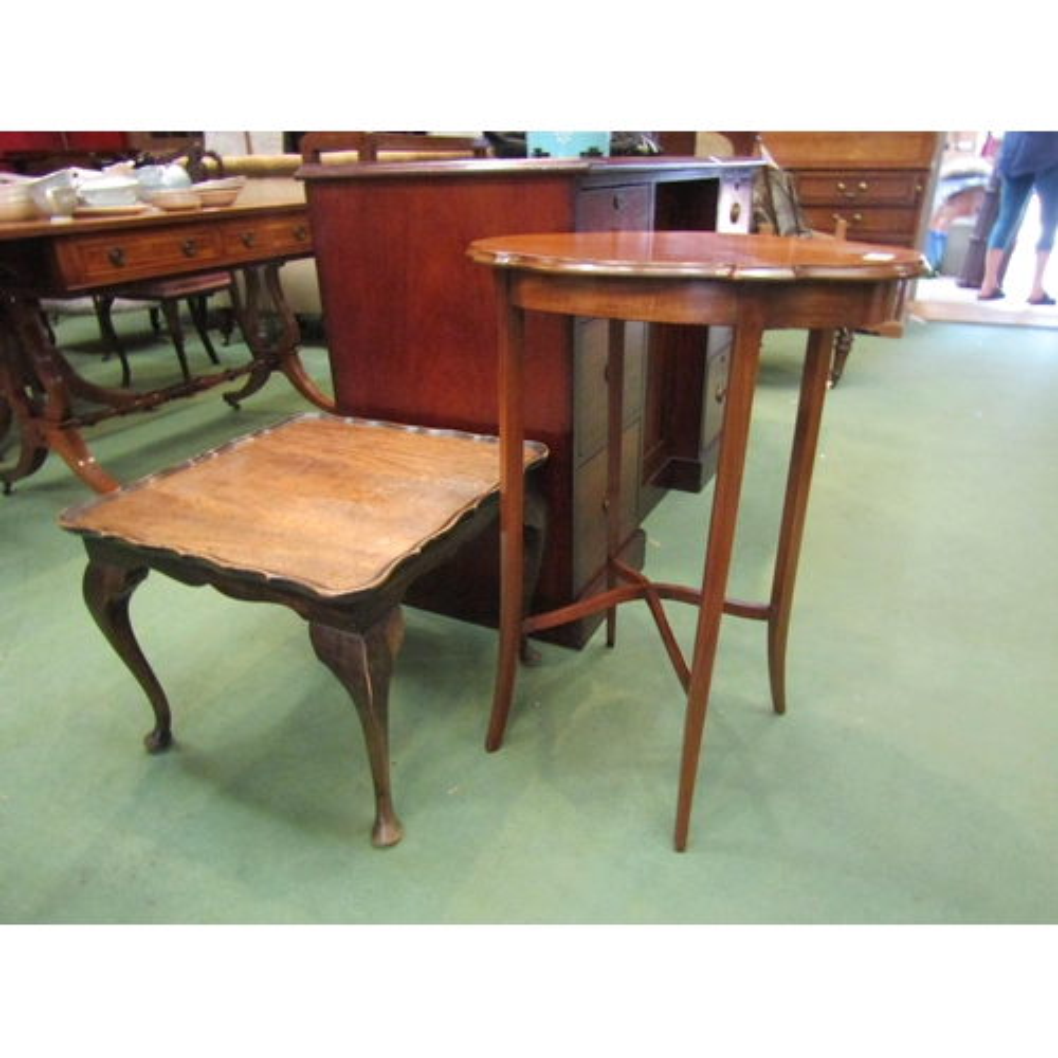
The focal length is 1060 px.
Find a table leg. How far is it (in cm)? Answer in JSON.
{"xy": [718, 549], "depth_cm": 131.0}
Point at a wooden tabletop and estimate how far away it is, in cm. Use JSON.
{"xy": [699, 257], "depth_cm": 123.6}
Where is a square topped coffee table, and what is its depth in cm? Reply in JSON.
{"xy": [301, 544], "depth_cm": 136.4}
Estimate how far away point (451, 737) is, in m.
1.67
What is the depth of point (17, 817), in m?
1.52
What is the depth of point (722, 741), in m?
1.66
